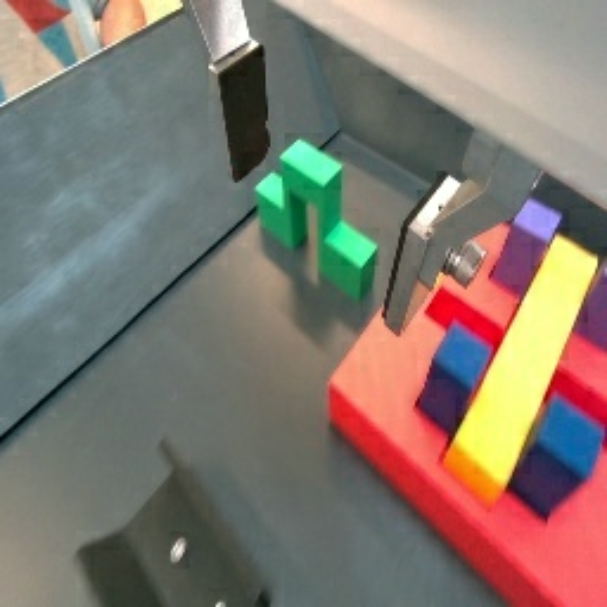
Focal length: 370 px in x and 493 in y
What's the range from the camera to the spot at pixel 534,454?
22.9 cm
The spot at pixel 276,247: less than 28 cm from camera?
Nope
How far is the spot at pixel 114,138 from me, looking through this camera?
42.4 cm
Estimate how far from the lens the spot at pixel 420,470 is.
27.3 cm
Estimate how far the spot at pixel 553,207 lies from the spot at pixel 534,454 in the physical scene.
27.6 cm
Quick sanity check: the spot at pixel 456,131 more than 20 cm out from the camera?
Yep
